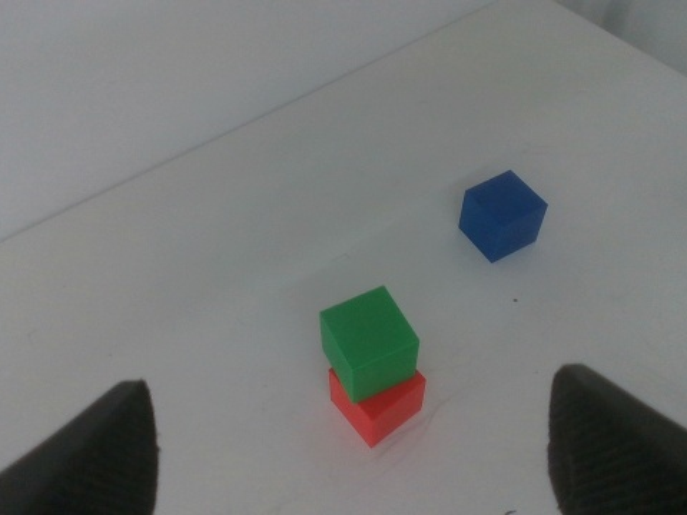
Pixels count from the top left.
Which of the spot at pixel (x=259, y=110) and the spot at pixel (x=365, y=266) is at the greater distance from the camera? Probably the spot at pixel (x=259, y=110).
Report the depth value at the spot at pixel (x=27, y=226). It's about 0.650 m away.
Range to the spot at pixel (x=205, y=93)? Estimated at 0.641 m.
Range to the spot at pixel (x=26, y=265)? The camera is 0.628 m from the spot at pixel (x=26, y=265).
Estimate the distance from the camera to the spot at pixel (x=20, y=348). Approximately 0.569 m.
